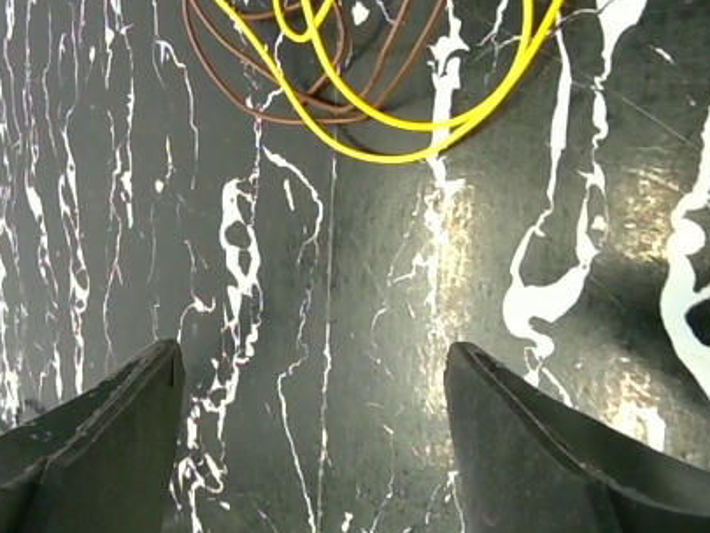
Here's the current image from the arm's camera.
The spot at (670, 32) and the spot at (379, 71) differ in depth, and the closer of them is the spot at (670, 32).
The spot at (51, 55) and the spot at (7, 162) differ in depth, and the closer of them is the spot at (51, 55).
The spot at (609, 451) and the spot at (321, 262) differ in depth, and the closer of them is the spot at (609, 451).
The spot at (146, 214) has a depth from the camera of 314 mm.
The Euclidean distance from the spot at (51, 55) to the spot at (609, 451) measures 376 mm.
